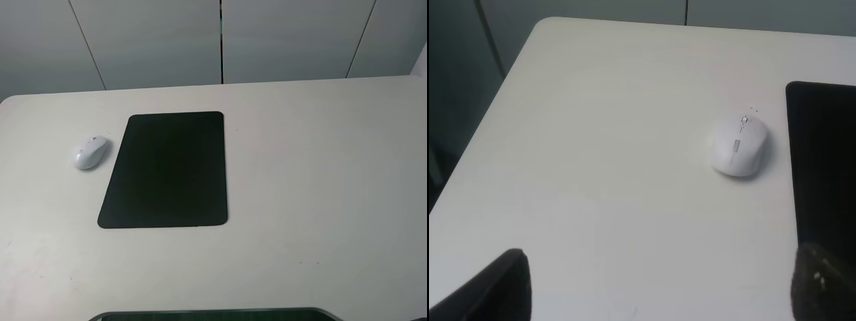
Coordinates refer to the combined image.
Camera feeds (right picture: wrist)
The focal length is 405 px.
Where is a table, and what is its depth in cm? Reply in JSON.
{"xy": [596, 168], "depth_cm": 47.8}
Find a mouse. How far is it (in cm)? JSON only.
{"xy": [739, 146], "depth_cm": 46.5}
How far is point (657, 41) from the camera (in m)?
0.641
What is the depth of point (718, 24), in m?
0.724
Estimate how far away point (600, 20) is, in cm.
67.7
